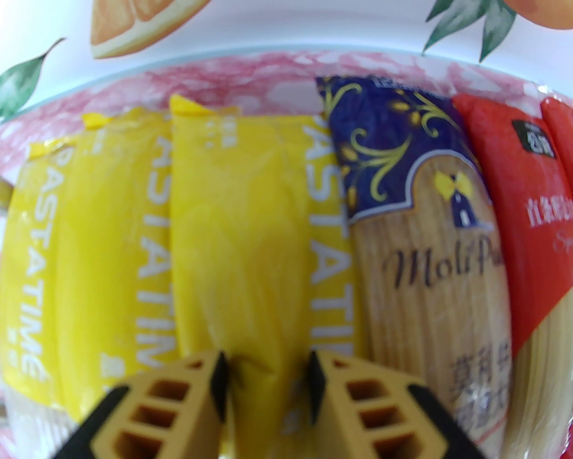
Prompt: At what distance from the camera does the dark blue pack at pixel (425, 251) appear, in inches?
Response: 3.5 inches

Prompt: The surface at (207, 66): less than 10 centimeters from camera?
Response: Nope

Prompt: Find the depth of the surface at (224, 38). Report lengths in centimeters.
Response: 26.2 centimeters

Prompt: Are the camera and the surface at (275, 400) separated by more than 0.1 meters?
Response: Nope

